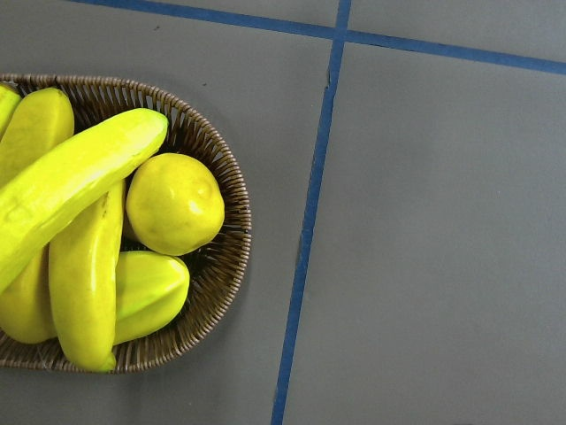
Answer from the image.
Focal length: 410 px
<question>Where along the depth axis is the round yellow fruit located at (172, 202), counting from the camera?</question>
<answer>Somewhere near 28.5 cm.</answer>
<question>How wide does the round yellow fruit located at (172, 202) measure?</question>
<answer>About 7.0 cm.</answer>
